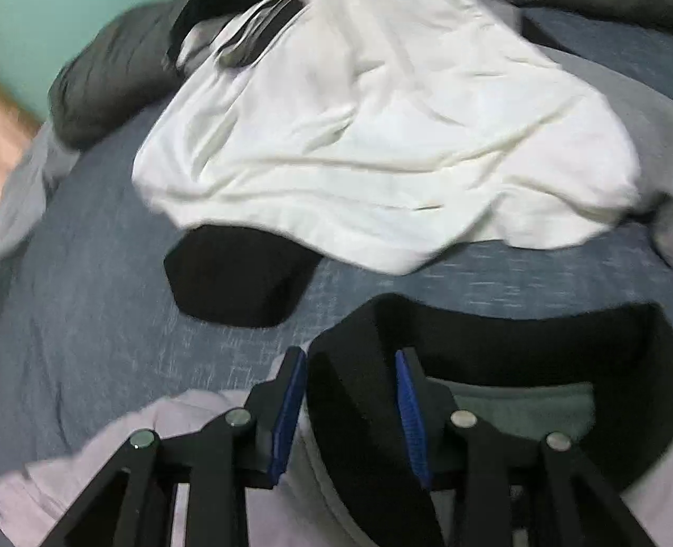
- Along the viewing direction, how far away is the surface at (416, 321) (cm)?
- Roughly 15.2 centimetres.
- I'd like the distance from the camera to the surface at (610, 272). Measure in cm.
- Roughly 12.8 centimetres.
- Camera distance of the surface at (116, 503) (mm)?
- Roughly 50 millimetres.
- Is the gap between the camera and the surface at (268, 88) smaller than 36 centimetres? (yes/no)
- Yes.
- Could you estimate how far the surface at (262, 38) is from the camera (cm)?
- Roughly 22.4 centimetres.
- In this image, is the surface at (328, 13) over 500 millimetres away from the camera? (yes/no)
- No.
